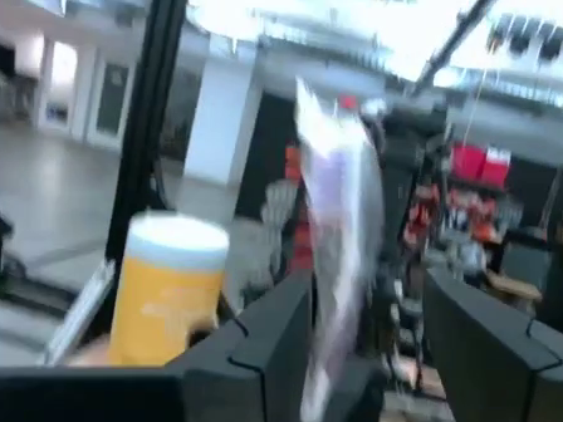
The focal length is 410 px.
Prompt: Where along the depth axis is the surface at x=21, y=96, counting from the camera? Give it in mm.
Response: 5099 millimetres.

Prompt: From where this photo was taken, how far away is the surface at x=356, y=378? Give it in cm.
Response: 23.4 centimetres.

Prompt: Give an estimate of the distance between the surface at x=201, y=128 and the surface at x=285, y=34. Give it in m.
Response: 1.540 metres.

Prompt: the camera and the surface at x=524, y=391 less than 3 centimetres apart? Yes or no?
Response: No.

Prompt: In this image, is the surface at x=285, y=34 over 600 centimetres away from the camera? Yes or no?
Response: No.

